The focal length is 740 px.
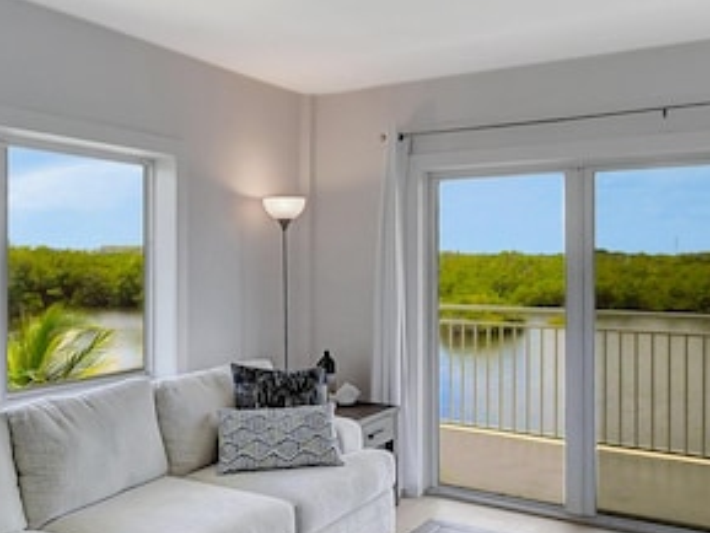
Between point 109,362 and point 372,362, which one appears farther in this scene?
point 372,362

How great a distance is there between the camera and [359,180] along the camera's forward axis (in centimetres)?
467

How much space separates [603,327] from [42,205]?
9.69ft

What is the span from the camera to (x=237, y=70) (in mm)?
4251

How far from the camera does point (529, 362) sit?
434cm

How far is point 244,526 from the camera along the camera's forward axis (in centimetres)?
267

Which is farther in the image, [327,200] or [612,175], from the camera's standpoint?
[327,200]

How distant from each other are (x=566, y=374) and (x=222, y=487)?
2085 mm

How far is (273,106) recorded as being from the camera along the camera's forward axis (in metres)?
4.61

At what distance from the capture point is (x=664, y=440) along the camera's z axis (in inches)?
157

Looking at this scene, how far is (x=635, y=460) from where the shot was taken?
13.3 feet

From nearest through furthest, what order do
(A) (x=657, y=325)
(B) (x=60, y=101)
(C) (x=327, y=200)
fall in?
1. (B) (x=60, y=101)
2. (A) (x=657, y=325)
3. (C) (x=327, y=200)

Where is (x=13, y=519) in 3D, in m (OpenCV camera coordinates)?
(-1.21, 0.89, 2.57)

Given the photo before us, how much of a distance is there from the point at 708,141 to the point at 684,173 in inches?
9.1

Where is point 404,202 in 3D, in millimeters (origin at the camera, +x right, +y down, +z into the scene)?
(293, -387, 4454)

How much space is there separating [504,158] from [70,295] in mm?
2435

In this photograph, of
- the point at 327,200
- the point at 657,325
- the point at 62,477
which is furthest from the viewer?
the point at 327,200

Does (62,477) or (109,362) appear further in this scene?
(109,362)

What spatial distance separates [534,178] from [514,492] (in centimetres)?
185

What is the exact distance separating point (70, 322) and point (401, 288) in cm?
189

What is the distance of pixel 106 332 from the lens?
3.74m

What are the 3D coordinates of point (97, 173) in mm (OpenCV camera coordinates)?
(-1297, -468, 3661)

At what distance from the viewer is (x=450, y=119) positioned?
4.37 meters
